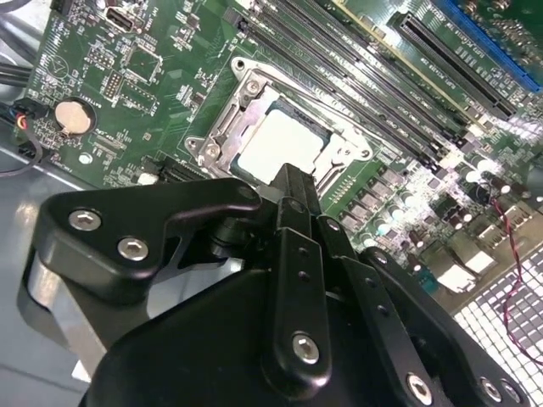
How far is pixel column 198, row 62 from where the picture was taken?
[a] 0.884 meters [b] 0.529 meters [c] 0.190 meters [d] 0.317 meters
=> c
Now determine: pixel column 255, row 236 or pixel column 142, row 108, which is farther from the camera?
[a] pixel column 142, row 108 [b] pixel column 255, row 236
=> a
Report the depth value at pixel column 423, row 41.
[a] 0.291 meters [b] 0.112 meters [c] 0.181 meters [d] 0.070 meters
=> c
Pixel column 293, row 91 — depth?
[a] 0.195 meters [b] 0.346 meters
=> a
Could you estimate how far pixel column 426, row 351 is from the camera?
[a] 0.094 meters [b] 0.200 meters [c] 0.425 meters
=> a
